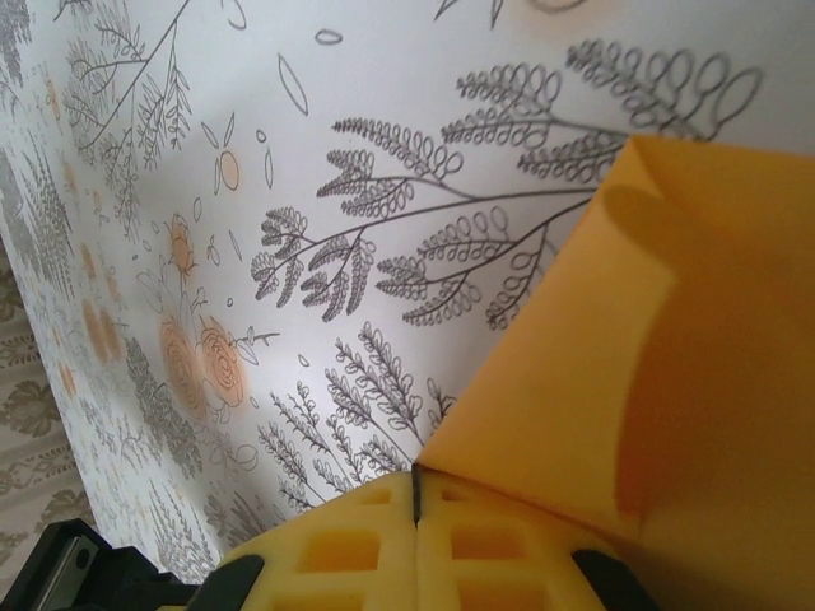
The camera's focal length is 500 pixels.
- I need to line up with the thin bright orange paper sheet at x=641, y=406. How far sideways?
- The arm's lateral step to align the jaws with the thin bright orange paper sheet at x=641, y=406 is 2.4 centimeters to the right.
